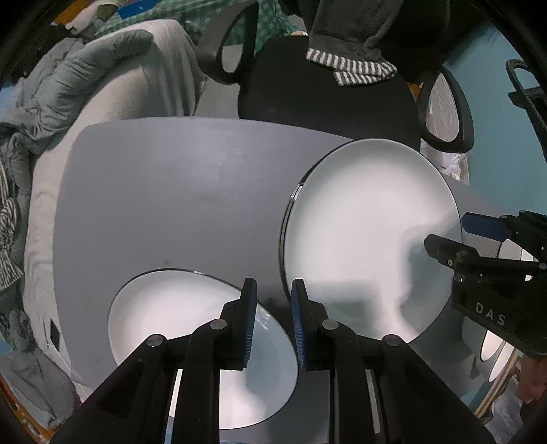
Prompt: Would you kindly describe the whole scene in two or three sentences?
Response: A grey table holds large white dishes, with black mechanical parts reaching in from the bottom and right. Behind the table is a black chair with a dark cloth over it, and crumpled grey and white fabric lies to the left. Part of a hand is visible at the right edge.

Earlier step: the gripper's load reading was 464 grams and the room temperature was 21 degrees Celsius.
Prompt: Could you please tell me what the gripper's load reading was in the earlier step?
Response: The load reading was 464 grams.

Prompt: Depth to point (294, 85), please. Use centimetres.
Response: 39.4

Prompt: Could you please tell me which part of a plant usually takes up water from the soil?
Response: The roots.

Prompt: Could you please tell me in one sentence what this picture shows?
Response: It shows a view from above of a grey table with round white dishes on it, a black chair behind it and black gripper parts in front.

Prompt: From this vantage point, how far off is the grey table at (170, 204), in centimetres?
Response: 16.7

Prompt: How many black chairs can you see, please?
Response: There is one black chair.

